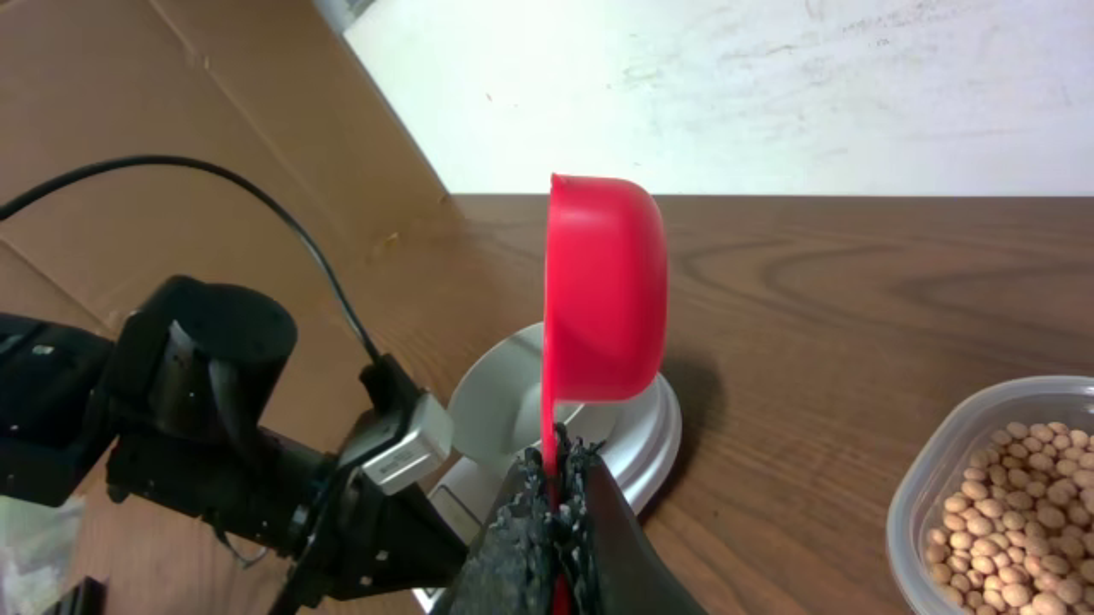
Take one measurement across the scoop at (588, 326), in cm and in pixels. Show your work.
Real size ≈ 2.2 cm
Opposite edges: (544, 325), (664, 328)
Size in pixels = √((664 − 544)² + (328 − 325)²) = 120 px
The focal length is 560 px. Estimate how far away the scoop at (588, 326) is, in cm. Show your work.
Distance = focal length × real size / size in pixels = 560 × 2.2 / 120 = 10.3 cm
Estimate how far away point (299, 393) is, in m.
0.75
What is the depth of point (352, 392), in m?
0.68
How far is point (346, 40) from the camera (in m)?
0.99
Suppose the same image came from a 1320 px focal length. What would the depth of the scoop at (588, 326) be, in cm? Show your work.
Distance = focal length × real size / size in pixels = 1320 × 2.2 / 120 = 24.2 cm
